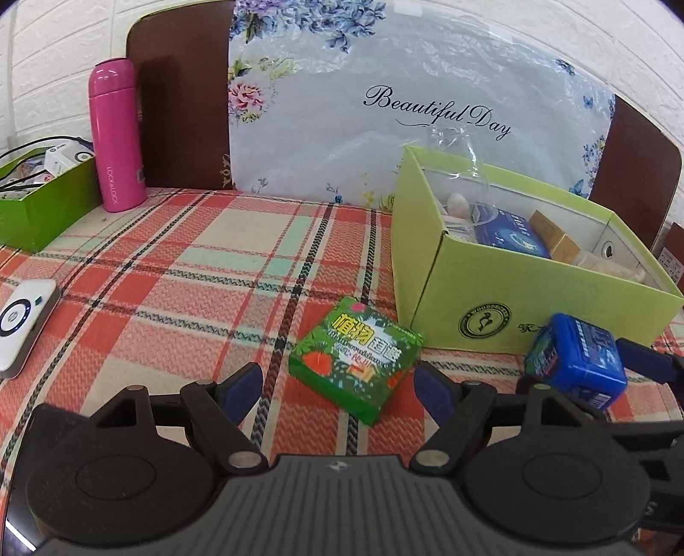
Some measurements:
Operator: delta depth the blue packet at (510, 233) vs the big light green box at (514, 309)?
Robot: 4.6 cm
Operator: Please determine whether point (291, 254) is closer to the camera than the blue cube box at (575, 363).
Robot: no
Operator: How far is the tan carton at (551, 236) from where the picture was taken?
Robot: 22.7 cm
Operator: Depth reading at the small green box at (356, 360)?
Robot: 17.6 cm
Operator: Tell me the distance from the viewpoint to the checked tablecloth at (180, 278).
Robot: 23.5 cm
Operator: please estimate depth for point (114, 248)
Robot: 25.4 cm
Operator: how far away is point (379, 104) from the camera in this shot
Robot: 30.4 cm
